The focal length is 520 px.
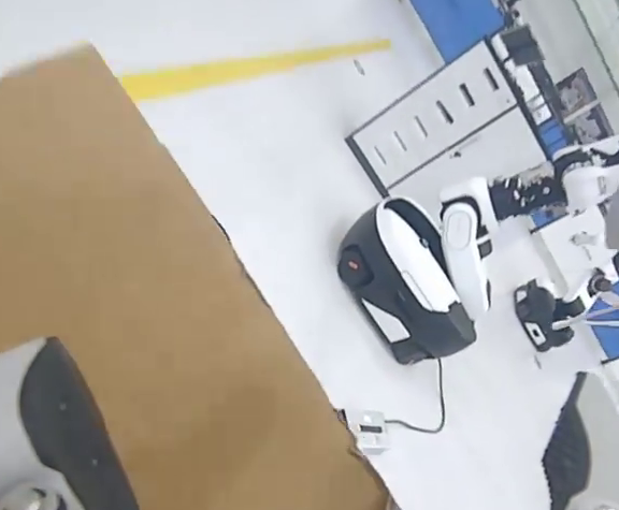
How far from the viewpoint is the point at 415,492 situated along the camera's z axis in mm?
1814

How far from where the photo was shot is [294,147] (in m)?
2.36

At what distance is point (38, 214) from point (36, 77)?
0.05 metres

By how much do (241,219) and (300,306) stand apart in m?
0.36

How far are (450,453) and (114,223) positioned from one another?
2.28 m

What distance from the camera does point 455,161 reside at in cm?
269.5

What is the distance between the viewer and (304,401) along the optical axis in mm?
200

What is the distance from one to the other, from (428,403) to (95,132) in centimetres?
225.0

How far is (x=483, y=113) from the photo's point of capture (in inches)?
101.44

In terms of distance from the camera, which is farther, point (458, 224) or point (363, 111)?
point (363, 111)

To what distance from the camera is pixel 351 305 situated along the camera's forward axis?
210.7 cm

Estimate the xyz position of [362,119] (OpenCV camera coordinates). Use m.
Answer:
(0.315, -0.784, 3.202)

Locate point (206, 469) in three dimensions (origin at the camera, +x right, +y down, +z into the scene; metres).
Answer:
(-0.038, 0.078, 0.178)

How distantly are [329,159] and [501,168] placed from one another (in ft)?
2.75

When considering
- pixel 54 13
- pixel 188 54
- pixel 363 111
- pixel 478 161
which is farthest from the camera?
pixel 363 111

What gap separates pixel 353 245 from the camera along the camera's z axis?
2.10 meters

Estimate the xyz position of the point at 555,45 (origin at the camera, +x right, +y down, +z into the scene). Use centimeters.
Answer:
(262.8, -223.3, 585.9)

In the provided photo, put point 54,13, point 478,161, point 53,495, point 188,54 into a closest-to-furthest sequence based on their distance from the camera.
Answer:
point 53,495 < point 54,13 < point 188,54 < point 478,161

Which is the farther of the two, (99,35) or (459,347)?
(459,347)

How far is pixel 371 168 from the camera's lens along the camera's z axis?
2890 millimetres

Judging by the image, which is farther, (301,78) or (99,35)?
(301,78)

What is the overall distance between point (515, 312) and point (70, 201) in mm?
4310

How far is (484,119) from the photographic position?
258.4 cm
